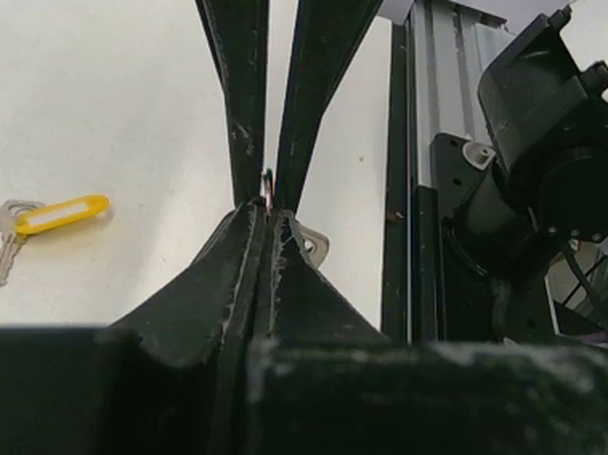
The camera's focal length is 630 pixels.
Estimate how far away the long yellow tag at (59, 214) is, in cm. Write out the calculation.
Real span ≈ 4.6 cm
Opposite edges: (17, 227), (108, 201)
Span in pixels = sqrt((108 - 17)^2 + (227 - 201)^2) = 95 px
Depth = focal length * real span / span in pixels = 630 * 4.6 / 95 = 30.5 cm
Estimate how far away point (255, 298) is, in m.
0.09
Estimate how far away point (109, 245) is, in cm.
33.5
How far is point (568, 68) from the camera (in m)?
0.30
